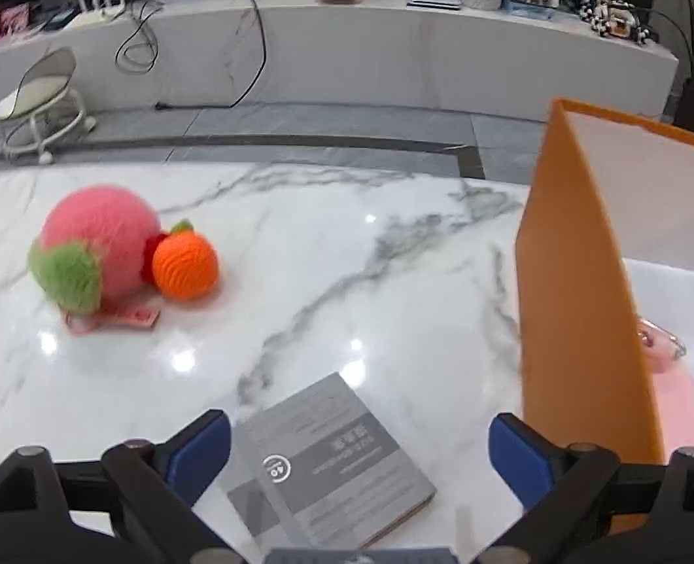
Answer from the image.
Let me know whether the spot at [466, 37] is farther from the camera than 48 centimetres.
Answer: Yes
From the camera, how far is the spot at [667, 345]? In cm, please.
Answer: The spot at [667, 345] sits about 20.8 centimetres away.
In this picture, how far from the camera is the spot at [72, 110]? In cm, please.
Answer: Maybe 129.8 centimetres.
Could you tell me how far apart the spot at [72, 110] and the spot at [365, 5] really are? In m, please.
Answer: ~0.932 metres
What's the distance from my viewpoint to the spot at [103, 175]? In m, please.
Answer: That's 0.414 metres.
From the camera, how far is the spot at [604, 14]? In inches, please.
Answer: Looks like 45.2 inches.
